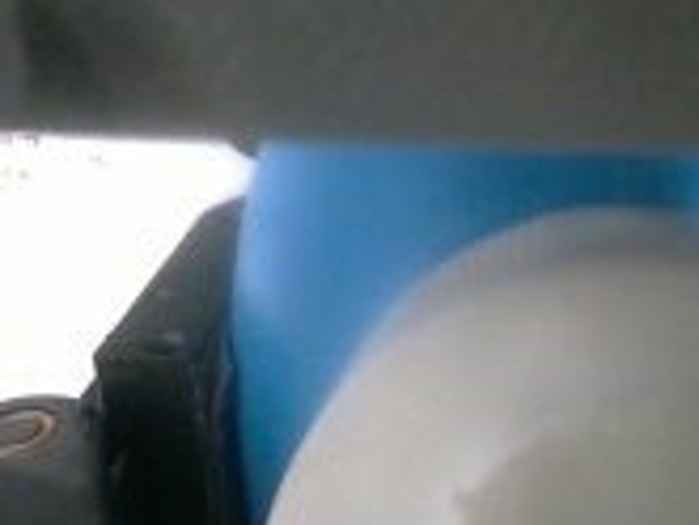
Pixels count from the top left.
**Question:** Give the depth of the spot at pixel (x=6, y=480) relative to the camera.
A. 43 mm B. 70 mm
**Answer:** B.

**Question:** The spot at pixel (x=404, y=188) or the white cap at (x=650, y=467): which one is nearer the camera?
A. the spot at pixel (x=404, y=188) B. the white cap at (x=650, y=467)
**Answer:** B.

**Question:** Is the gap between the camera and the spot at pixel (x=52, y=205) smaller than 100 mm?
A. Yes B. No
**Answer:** B.

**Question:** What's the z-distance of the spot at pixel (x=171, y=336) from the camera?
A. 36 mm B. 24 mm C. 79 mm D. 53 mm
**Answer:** C.

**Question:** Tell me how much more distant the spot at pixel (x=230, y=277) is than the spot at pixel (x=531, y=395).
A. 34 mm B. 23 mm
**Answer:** A.

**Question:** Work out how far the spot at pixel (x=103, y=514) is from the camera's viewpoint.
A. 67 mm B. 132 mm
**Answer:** A.

